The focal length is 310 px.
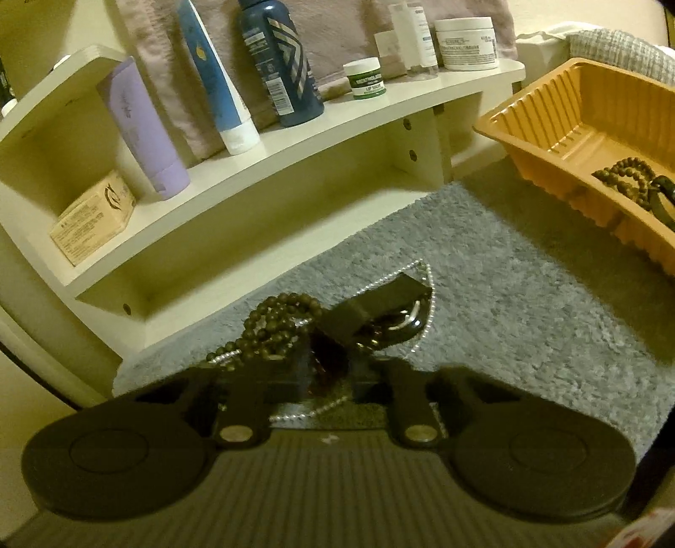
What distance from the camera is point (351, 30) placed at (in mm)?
223

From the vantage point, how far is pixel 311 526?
3.5cm

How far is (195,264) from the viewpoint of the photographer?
0.301 metres

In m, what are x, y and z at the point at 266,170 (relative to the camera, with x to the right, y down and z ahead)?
(-0.041, -0.062, 0.194)

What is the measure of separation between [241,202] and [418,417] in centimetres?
26.6

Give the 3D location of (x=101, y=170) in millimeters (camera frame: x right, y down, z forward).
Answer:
(-200, -85, 213)

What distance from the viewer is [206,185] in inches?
7.58

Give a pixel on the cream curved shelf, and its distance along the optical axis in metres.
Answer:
(295, 143), 0.193 metres

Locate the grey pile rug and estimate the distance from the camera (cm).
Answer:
(506, 304), 16.3 cm

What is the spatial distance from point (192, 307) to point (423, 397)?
237mm

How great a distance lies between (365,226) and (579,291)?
177mm

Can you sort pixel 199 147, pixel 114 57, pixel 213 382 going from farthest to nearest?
pixel 199 147, pixel 114 57, pixel 213 382

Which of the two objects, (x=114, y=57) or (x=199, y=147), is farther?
(x=199, y=147)

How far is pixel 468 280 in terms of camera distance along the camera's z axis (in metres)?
0.184

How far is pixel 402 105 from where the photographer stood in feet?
0.668

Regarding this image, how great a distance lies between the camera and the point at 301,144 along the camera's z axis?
19.4cm

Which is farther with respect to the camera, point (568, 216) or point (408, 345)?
point (568, 216)

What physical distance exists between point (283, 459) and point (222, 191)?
173mm

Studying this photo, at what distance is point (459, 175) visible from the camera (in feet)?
0.913
